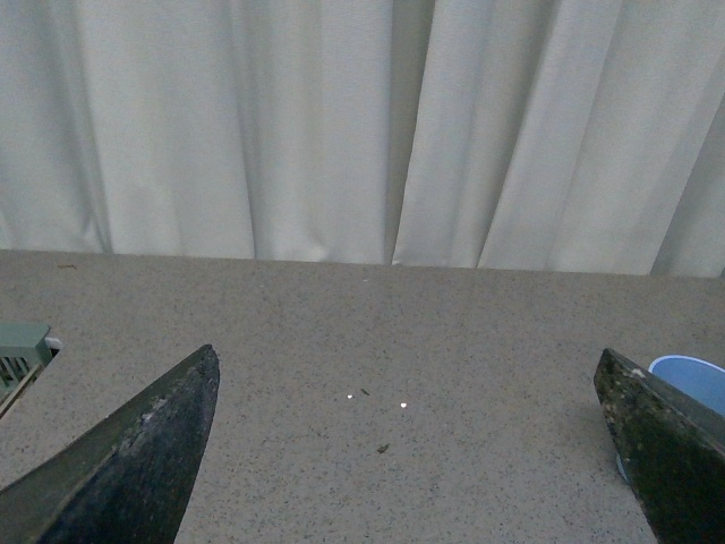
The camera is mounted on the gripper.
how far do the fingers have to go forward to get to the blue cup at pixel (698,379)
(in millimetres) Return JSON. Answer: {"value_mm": 200}
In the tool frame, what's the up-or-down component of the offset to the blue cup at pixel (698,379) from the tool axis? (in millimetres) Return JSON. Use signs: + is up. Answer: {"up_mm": -190}
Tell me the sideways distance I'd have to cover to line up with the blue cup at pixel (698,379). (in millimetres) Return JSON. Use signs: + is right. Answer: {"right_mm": 268}
